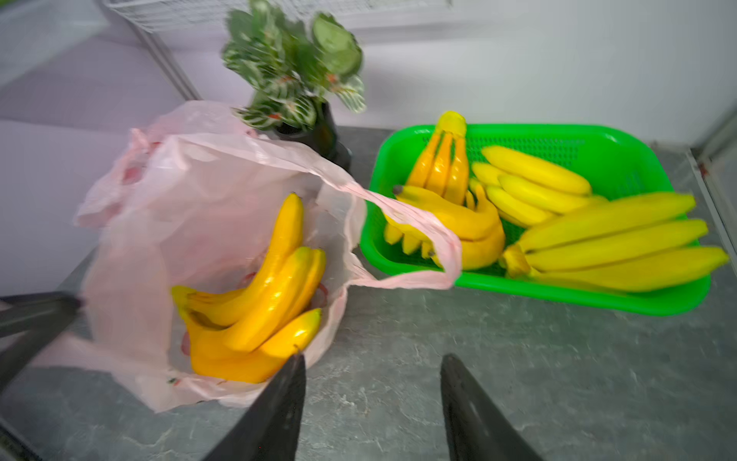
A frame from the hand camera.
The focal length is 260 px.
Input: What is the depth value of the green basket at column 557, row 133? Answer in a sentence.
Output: The z-distance from the camera to the green basket at column 557, row 133 is 39.7 centimeters.
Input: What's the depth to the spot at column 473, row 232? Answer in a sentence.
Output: The spot at column 473, row 232 lies at roughly 33.0 centimeters from the camera.
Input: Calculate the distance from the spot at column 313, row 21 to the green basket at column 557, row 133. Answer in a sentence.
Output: The vector from the spot at column 313, row 21 to the green basket at column 557, row 133 has a length of 37.7 centimeters.
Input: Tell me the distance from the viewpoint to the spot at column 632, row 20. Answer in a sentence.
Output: The distance from the camera to the spot at column 632, row 20 is 36.9 centimeters.
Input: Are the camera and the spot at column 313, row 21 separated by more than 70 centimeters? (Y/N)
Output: N
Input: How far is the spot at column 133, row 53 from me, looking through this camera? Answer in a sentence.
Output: From the viewpoint of this photo, the spot at column 133, row 53 is 63.8 centimeters away.
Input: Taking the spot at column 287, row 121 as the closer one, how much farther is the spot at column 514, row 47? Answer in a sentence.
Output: The extra depth of the spot at column 514, row 47 over the spot at column 287, row 121 is 15.0 centimeters.
